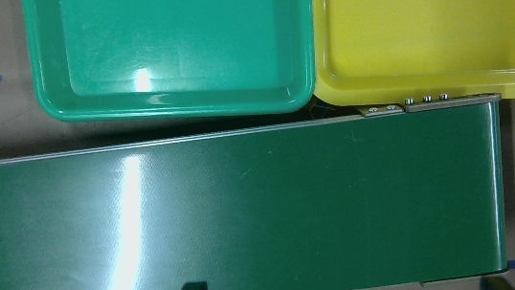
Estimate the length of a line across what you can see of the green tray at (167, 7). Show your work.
True size: about 24.9 cm
Edge pixels: (24, 10), (310, 0)
Apparent size = sqrt((310 - 24)^2 + (10 - 0)^2) = 286 px
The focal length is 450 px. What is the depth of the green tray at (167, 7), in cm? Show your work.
Depth = focal length * true size / apparent size = 450 * 24.9 / 286 = 39.2 cm
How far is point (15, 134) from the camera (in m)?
0.429
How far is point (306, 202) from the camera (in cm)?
37.5
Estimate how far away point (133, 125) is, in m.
0.430
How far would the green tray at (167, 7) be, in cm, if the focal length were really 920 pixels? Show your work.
Depth = focal length * true size / apparent size = 920 * 24.9 / 286 = 80.1 cm
